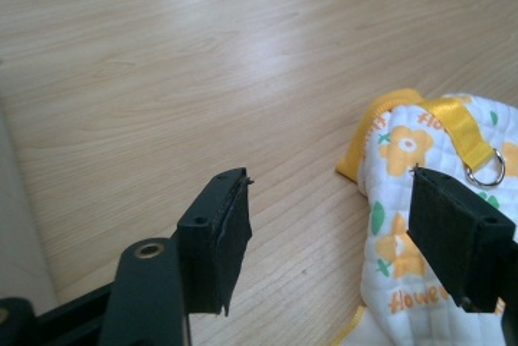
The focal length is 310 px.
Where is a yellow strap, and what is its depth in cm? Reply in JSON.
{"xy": [449, 111], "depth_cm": 16.8}
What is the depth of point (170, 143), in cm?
21.4
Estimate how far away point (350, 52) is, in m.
0.29
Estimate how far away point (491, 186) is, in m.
0.17
